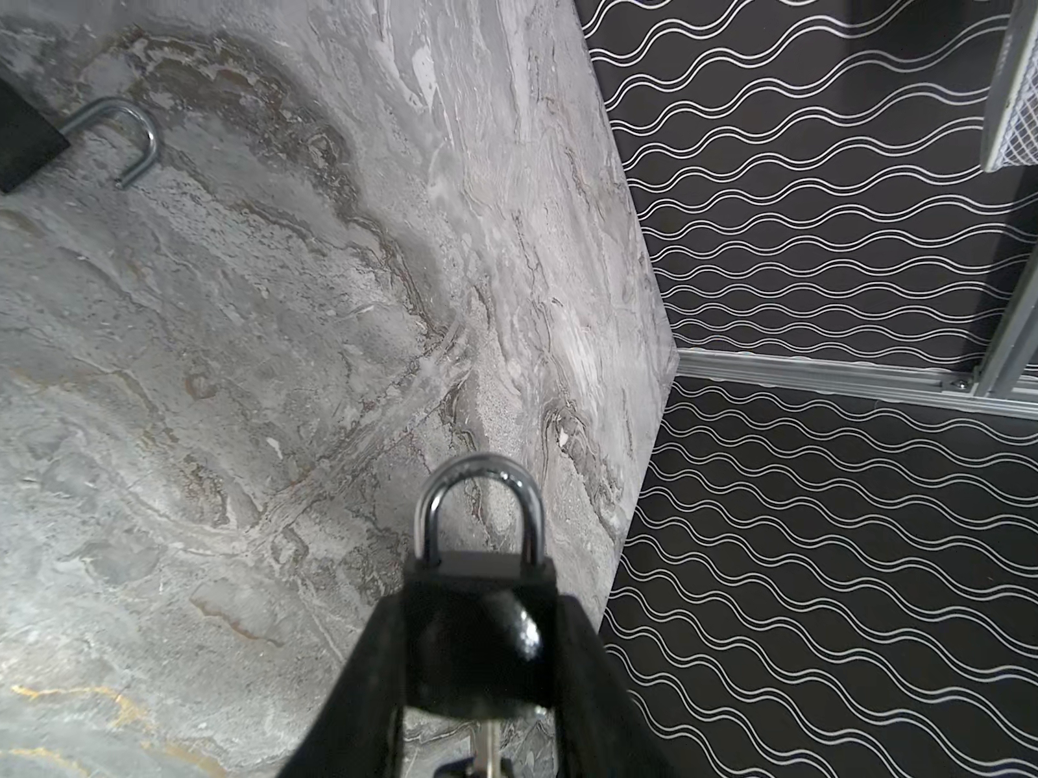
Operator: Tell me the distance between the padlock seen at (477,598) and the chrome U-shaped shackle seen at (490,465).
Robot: 2.3 centimetres
